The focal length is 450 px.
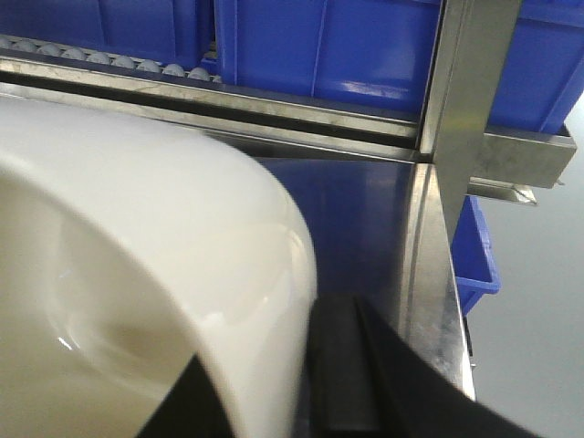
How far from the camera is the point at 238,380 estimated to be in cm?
7.7

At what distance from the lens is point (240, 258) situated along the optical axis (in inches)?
3.44

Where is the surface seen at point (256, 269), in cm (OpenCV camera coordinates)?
(-0.7, 1.3, 9.0)

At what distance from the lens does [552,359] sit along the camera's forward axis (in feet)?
4.175

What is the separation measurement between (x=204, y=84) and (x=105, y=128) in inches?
19.15

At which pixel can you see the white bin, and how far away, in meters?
[138,237], 0.075 meters

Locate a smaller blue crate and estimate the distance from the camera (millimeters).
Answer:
(478, 255), 1101 millimeters

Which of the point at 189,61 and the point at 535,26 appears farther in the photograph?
the point at 189,61

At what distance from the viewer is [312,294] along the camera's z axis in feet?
0.377

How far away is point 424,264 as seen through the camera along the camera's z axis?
399 mm

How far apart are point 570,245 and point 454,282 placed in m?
1.461

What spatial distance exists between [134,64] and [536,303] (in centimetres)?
133.5

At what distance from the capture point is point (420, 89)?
543 mm

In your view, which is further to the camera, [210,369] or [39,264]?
[39,264]

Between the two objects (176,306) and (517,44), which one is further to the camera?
(517,44)

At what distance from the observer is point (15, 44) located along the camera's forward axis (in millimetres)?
639

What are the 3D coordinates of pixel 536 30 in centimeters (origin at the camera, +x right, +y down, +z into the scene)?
(27.8, -19.9, 51.8)

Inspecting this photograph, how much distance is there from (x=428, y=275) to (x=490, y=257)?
785mm

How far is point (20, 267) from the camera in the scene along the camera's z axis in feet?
0.521
